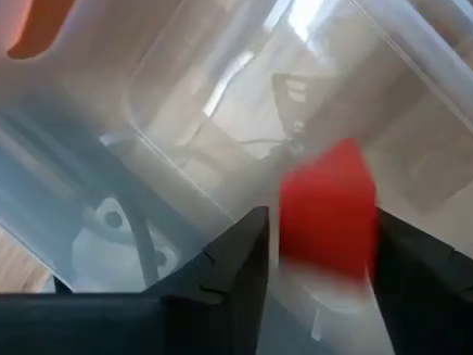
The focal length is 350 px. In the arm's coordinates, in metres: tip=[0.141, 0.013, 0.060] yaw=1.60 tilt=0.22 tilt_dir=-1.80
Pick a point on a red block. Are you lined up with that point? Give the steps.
Red block: at (328, 213)
Going straight down, the gripper lands at: (314, 223)
Gap right in the image ≈ 0.005 m
Gap up in the image ≈ 0.011 m
Image right, in the arm's axes = (cos(yaw), sin(yaw)) = (cos(1.60), sin(1.60)) = (-0.029, 1.000)
Image up, in the arm's axes = (-sin(yaw), cos(yaw)) = (-1.000, -0.029)
Move = gap right * image right + gap up * image up = 0.005 * (-0.029, 1.000) + 0.011 * (-1.000, -0.029) = (-0.011, 0.005) m
Goal = tip + move = (0.141, 0.013) + (-0.011, 0.005) = (0.130, 0.018) m
Distance to move = sqrt((-0.011)^2 + 0.005^2) = 0.012 m
Lined up (within 0.02 m)? 0.012 < 0.02, so yes
